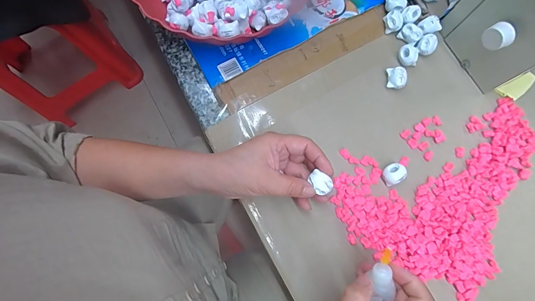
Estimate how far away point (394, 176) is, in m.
0.32
